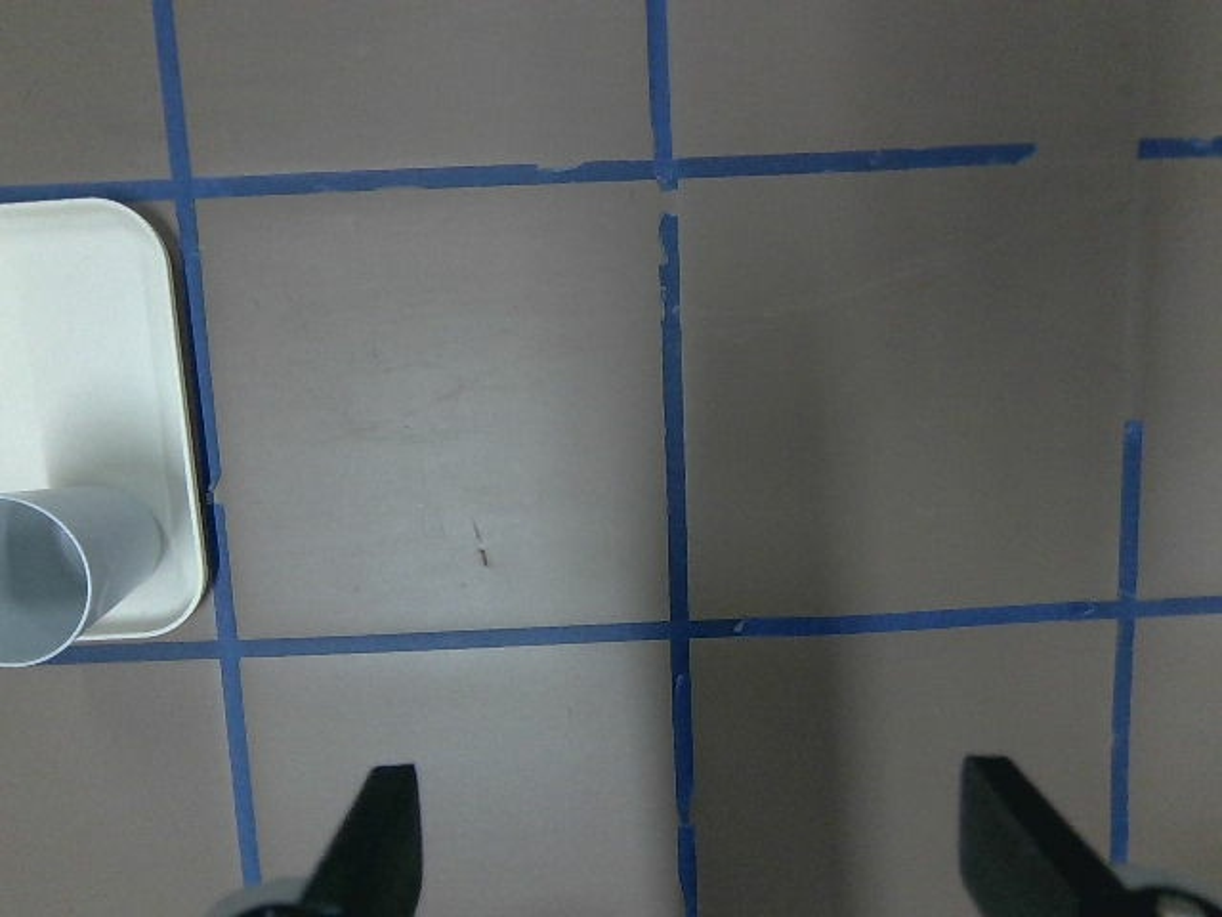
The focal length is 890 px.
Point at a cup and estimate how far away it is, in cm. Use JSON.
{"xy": [79, 545], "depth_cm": 38.0}
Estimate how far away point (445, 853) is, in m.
0.494
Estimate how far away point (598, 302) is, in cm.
45.2
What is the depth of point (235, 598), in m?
0.472
